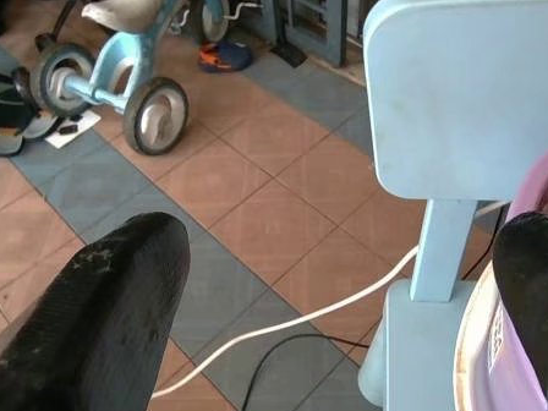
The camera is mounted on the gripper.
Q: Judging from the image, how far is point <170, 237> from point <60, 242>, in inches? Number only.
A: 41.5
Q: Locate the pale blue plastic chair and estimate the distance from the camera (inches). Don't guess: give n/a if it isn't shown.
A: <529, 78>, 13.8 in
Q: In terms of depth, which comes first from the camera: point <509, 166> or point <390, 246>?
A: point <509, 166>
